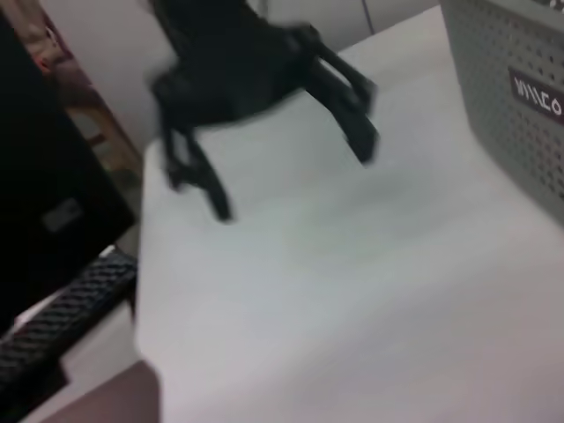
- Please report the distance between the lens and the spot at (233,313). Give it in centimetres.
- Estimated at 41 centimetres.
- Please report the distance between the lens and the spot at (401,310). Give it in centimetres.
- Estimated at 35 centimetres.
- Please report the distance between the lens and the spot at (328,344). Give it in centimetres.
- Estimated at 36 centimetres.
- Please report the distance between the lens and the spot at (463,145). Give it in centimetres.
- Estimated at 46 centimetres.
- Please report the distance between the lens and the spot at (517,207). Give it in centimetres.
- Estimated at 38 centimetres.
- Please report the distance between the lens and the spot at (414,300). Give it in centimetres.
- Estimated at 36 centimetres.
